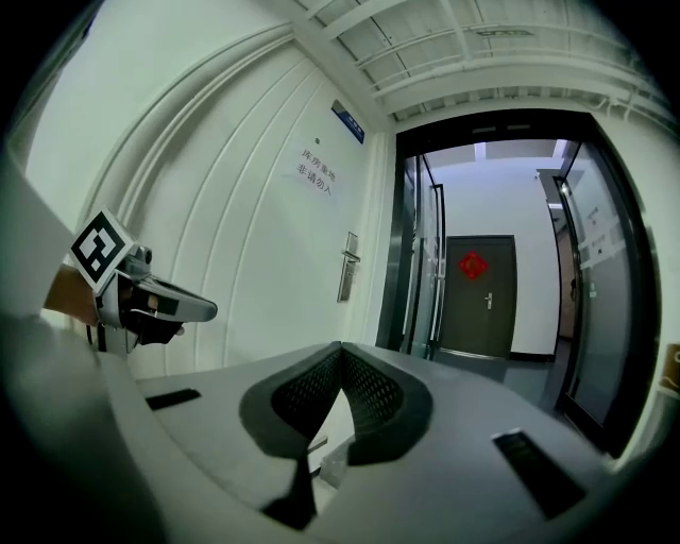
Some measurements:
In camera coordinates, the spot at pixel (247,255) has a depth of 15.9 in.
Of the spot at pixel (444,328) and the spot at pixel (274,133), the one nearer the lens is the spot at pixel (274,133).
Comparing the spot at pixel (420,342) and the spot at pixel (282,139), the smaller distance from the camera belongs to the spot at pixel (282,139).
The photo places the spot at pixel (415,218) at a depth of 43.6 in.
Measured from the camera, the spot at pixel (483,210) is 93.5 in away.
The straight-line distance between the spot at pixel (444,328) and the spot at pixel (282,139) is 130.0 in.
